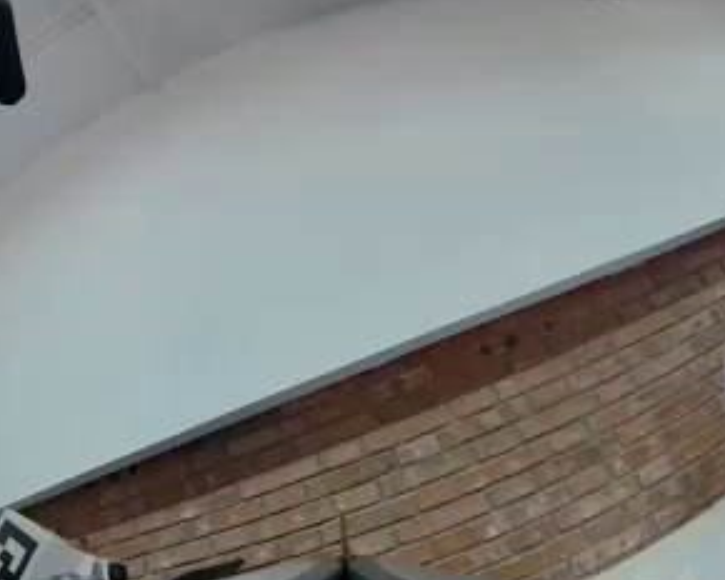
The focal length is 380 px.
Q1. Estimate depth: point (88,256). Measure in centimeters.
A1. 121.5 cm.

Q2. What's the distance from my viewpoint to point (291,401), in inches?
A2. 39.0 in.

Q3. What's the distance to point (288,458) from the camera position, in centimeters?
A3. 91.3 cm.

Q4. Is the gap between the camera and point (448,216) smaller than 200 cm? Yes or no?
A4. Yes.

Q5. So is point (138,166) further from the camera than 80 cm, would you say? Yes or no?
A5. Yes.

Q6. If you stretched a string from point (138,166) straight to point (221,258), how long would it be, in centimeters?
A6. 72.0 cm.

